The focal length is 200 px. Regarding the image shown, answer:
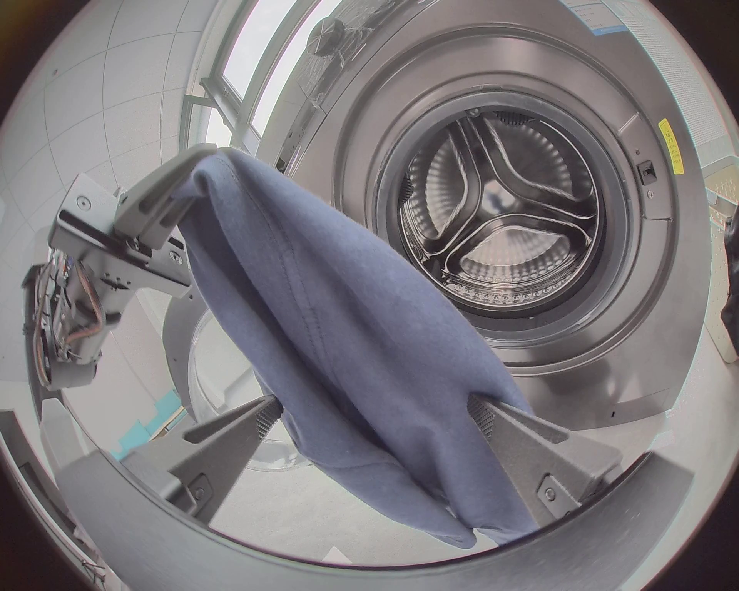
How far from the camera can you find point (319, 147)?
24.5 cm

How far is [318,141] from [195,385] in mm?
455

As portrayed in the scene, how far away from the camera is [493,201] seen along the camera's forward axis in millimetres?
390

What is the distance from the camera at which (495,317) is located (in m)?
0.30

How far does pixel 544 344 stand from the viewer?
22.3 cm

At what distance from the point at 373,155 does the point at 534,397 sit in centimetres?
46.6

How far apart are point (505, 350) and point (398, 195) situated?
287mm

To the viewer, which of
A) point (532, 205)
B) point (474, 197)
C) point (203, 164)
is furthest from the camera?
point (474, 197)

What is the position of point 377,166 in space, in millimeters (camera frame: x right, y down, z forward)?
(10, -165, 229)

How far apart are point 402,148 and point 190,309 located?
1.291 ft

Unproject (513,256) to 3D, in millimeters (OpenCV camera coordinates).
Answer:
(352, -93, 421)

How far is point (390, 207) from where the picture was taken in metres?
0.27

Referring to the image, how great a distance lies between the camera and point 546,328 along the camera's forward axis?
0.688ft

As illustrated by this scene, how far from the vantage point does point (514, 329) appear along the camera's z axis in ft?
0.82

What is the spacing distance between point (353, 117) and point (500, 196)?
360 mm

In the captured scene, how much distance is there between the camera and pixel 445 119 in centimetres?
15.6

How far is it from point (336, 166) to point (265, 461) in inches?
19.16

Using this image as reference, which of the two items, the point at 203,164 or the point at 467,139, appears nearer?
the point at 203,164

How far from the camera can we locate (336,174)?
261 mm

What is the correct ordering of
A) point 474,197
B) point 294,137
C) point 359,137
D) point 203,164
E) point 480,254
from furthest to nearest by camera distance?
point 480,254
point 474,197
point 294,137
point 359,137
point 203,164

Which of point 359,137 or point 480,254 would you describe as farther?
point 480,254

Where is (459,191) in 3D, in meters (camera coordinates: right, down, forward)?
(0.219, -0.251, 0.430)

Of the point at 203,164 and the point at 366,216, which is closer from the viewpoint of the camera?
the point at 203,164
